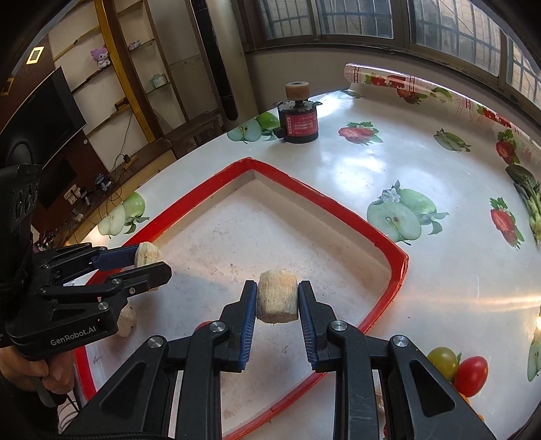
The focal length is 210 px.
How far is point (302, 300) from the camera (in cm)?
10.1
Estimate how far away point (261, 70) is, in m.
1.477
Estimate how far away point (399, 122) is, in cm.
30.7
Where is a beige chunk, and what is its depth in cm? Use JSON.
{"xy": [277, 303], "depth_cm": 10.7}
